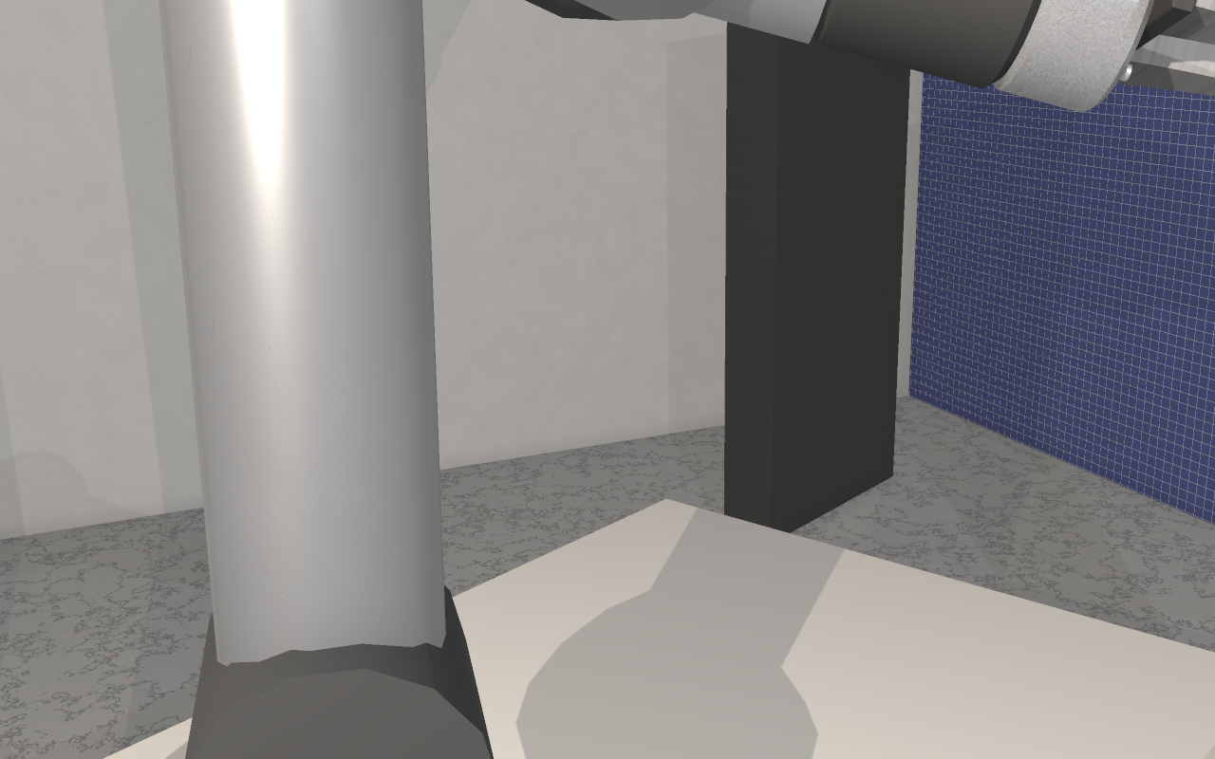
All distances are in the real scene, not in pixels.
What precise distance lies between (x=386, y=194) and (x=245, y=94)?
0.040 m

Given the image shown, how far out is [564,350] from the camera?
12.422 ft

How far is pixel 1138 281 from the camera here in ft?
11.018

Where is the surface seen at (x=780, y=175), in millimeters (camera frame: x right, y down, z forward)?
(382, -449, 2942)

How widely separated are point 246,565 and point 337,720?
0.149ft

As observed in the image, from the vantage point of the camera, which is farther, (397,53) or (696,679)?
(696,679)

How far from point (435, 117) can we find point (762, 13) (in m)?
3.173

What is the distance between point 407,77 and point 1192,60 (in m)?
0.248

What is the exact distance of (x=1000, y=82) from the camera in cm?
40.1

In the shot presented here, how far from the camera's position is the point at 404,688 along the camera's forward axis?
0.335 meters

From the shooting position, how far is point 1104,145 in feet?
11.175

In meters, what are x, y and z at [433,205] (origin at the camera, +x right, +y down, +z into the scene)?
(-0.461, -0.461, 3.528)

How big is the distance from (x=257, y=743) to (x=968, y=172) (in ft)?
12.533

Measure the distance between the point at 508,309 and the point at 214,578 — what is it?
334.4 cm

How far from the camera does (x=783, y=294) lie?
3.031m

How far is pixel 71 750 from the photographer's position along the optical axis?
2.347 meters

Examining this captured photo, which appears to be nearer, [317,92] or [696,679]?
[317,92]

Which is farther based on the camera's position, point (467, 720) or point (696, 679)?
point (696, 679)

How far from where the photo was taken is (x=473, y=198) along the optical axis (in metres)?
3.568

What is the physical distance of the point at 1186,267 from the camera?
321.1 centimetres

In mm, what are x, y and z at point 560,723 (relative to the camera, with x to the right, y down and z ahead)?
(-26, 192, 743)

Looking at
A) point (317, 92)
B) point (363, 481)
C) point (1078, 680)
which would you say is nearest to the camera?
point (317, 92)

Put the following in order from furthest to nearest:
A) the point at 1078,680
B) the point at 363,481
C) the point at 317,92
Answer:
the point at 1078,680
the point at 363,481
the point at 317,92
